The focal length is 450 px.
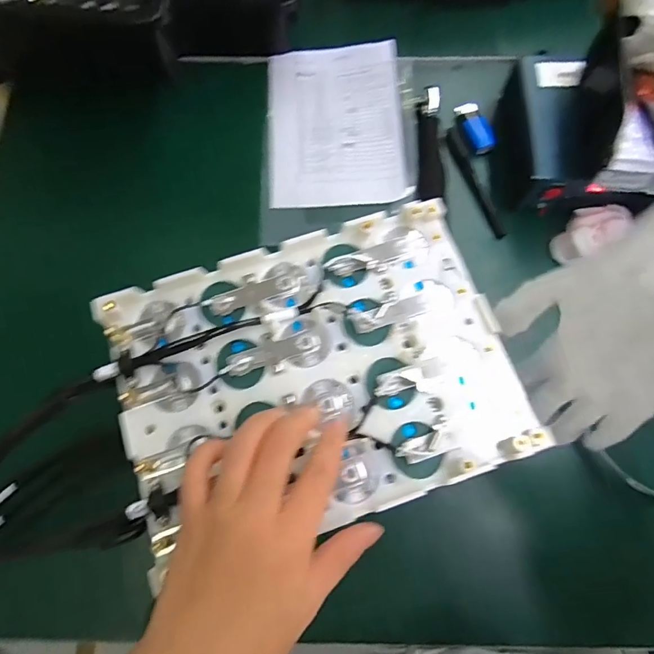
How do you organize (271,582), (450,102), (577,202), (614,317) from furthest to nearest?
(450,102)
(577,202)
(614,317)
(271,582)

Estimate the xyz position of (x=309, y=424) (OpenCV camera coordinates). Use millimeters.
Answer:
(-9, 51, 236)

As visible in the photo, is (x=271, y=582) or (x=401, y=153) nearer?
(x=271, y=582)

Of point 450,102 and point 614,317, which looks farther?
point 450,102

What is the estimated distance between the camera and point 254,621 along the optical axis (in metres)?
0.195

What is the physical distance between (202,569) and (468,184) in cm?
44.7

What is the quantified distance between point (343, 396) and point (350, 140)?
1.108ft

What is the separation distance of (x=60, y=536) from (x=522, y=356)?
17.79 inches

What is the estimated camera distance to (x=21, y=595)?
16.07 inches

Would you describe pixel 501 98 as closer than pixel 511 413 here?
No

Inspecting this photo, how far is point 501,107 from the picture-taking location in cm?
50.9

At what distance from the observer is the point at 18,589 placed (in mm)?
407

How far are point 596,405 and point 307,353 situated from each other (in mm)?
186

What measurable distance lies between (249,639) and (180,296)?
0.647 ft

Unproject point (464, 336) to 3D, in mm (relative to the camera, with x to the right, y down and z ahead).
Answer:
(89, 6, 292)

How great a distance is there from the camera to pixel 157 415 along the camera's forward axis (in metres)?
0.277

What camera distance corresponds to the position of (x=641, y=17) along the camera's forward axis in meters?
0.377

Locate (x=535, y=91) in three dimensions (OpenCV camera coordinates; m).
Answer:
(0.213, -0.240, 0.460)

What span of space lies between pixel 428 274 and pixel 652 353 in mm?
135

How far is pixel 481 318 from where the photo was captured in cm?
29.2

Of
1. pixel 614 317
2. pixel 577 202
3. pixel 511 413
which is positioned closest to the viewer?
pixel 614 317

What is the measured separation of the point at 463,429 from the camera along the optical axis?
281 millimetres

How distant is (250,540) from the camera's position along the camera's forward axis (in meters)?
0.201
